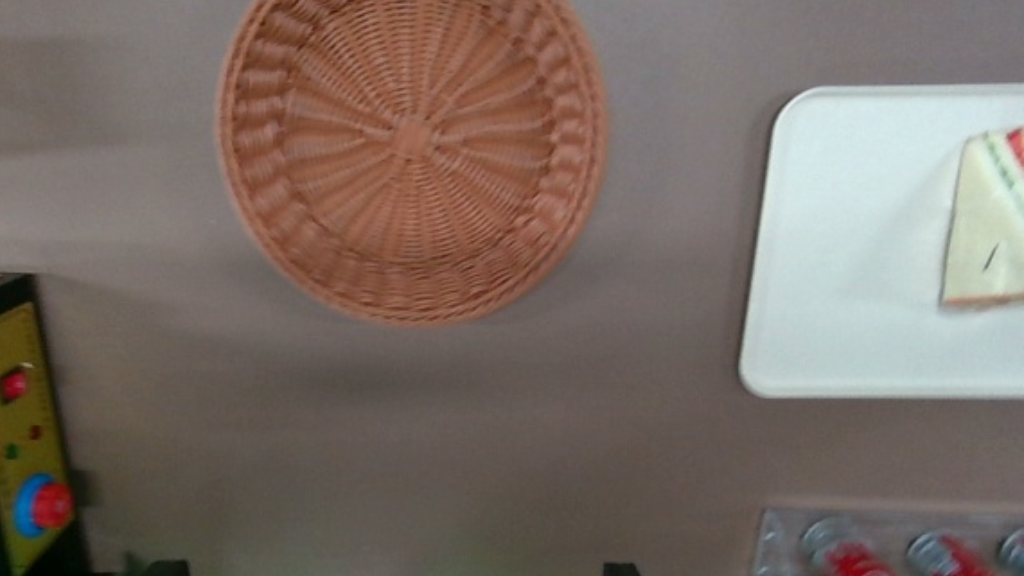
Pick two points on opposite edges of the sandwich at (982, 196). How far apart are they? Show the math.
Actual size: about 14.6 cm
Edge pixels: (982, 133), (982, 305)
Apparent size = 305 - 133 = 172 px
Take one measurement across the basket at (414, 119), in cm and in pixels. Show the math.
Actual size: about 28.8 cm
Edge pixels: (218, 122), (604, 122)
Apparent size = 604 - 218 = 386 px
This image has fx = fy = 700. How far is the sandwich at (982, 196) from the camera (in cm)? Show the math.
Distance = focal length * actual size / apparent size = 700 * 14.6 / 172 = 59.4 cm
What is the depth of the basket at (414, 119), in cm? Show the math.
Distance = focal length * actual size / apparent size = 700 * 28.8 / 386 = 52.2 cm
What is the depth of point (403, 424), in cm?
67.2
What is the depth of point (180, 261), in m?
0.622
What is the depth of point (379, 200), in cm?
58.3
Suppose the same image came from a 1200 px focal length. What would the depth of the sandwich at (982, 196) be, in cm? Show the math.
Distance = focal length * actual size / apparent size = 1200 * 14.6 / 172 = 101.9 cm
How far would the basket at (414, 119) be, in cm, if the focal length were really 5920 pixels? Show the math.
Distance = focal length * actual size / apparent size = 5920 * 28.8 / 386 = 441.7 cm
